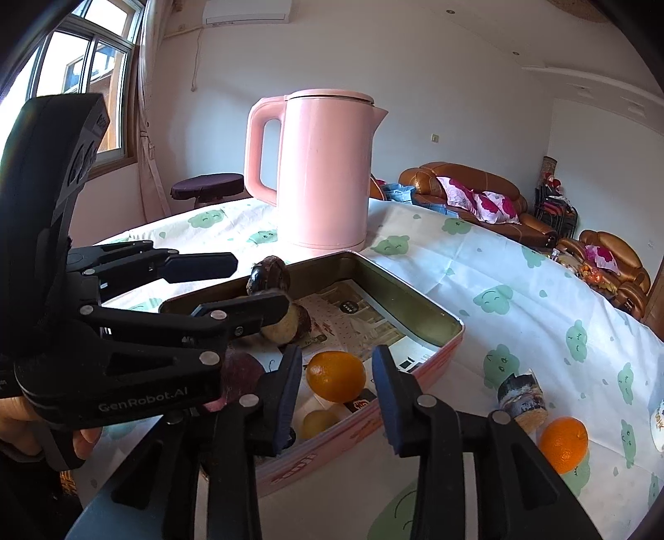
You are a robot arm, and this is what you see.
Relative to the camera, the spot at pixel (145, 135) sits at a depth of 139.0 centimeters.
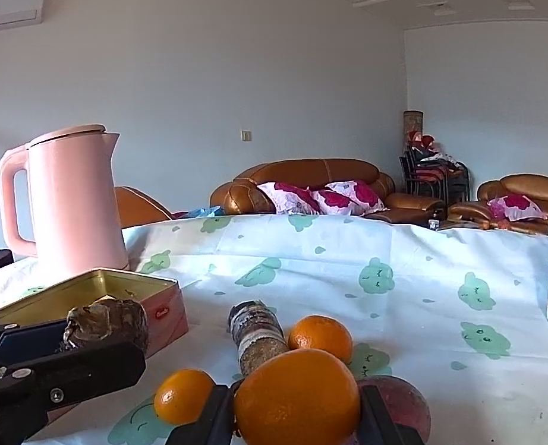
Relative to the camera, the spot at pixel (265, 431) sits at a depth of 9.2 centimeters.
